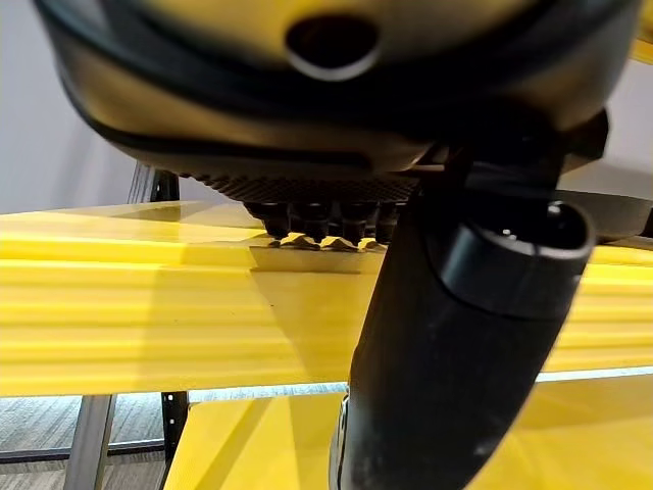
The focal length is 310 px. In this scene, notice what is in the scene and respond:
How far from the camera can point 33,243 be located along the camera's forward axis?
10.3cm

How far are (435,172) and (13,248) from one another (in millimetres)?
135

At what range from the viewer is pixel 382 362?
0.239ft

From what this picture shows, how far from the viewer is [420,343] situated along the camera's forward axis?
0.064 meters

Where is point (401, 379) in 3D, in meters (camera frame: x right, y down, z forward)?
(0.014, 0.027, 0.069)

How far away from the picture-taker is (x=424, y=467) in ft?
0.244

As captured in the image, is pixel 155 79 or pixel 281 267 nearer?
pixel 155 79

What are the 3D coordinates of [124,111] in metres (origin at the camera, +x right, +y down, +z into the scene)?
(-0.034, -0.023, 0.049)

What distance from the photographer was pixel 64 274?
10.6 centimetres

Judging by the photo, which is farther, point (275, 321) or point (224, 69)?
point (275, 321)

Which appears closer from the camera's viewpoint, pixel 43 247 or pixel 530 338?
pixel 530 338

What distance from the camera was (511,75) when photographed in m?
0.046

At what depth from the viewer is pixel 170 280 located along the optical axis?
11.2 cm

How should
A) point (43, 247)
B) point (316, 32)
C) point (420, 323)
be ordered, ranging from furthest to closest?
point (43, 247) → point (420, 323) → point (316, 32)

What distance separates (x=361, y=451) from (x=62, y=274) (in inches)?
4.48

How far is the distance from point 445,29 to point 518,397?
69mm

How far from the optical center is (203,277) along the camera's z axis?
113mm

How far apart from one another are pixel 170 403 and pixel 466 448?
0.743 metres

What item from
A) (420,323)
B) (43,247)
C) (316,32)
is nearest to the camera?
(316,32)

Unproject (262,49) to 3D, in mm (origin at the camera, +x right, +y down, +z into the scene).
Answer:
(-11, -29, 44)

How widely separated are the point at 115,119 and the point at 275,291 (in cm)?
7.7

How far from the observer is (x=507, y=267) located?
0.175ft

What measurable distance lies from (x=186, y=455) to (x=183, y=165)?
683mm
